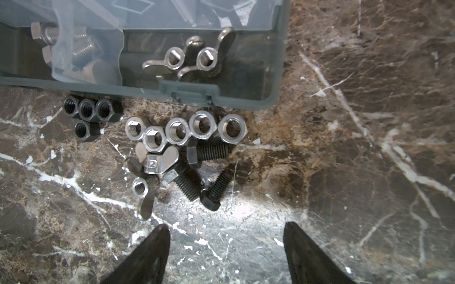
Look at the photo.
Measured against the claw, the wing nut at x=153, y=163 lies left.
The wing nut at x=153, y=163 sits 14.3cm from the camera.
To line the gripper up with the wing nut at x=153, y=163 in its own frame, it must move 0.6cm up.
